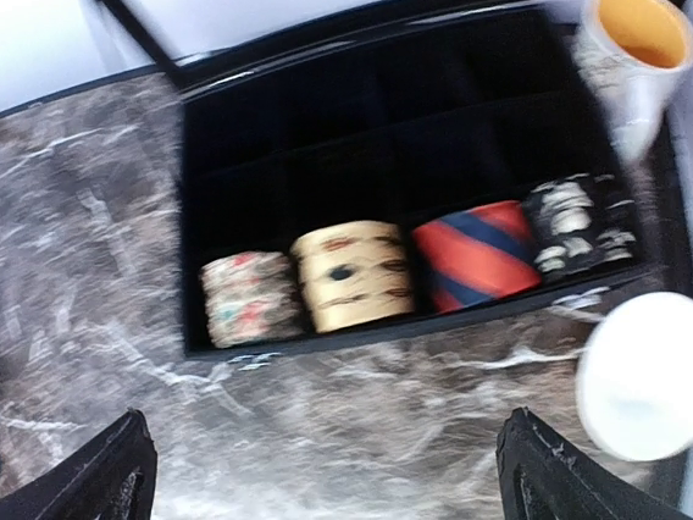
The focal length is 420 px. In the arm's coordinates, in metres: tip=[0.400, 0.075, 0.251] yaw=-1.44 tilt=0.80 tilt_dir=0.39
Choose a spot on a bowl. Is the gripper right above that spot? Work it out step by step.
Bowl: at (654, 380)
Spot straight below the gripper: (405, 384)
Error right in the picture ≈ 0.193 m
Error up in the picture ≈ -0.016 m
Picture right, in the arm's axes = (cos(yaw), sin(yaw)) = (cos(-1.44), sin(-1.44)) = (0.130, -0.991)
Picture up, in the arm's axes = (-sin(yaw), cos(yaw)) = (0.991, 0.130)
Move = error right × picture right + error up × picture up = 0.193 × (0.130, -0.991) + (-0.016) × (0.991, 0.130) = (0.009, -0.193) m
New position = tip + move = (0.400, 0.075) + (0.009, -0.193) = (0.409, -0.118) m
Distance to move = √(0.009² + (-0.193)²) = 0.193 m
Lined up (within 0.02 m)? 0.193 ≥ 0.02, so no
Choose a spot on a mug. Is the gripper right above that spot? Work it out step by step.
Mug: at (636, 44)
Spot straight below the gripper: (405, 384)
Error right in the picture ≈ 0.219 m
Error up in the picture ≈ 0.236 m
Picture right, in the arm's axes = (cos(yaw), sin(yaw)) = (cos(-1.44), sin(-1.44)) = (0.130, -0.991)
Picture up, in the arm's axes = (-sin(yaw), cos(yaw)) = (0.991, 0.130)
Move = error right × picture right + error up × picture up = 0.219 × (0.130, -0.991) + 0.236 × (0.991, 0.130) = (0.262, -0.186) m
New position = tip + move = (0.400, 0.075) + (0.262, -0.186) = (0.662, -0.111) m
Distance to move = √(0.262² + (-0.186)²) = 0.321 m
Lined up (within 0.02 m)? 0.321 ≥ 0.02, so no
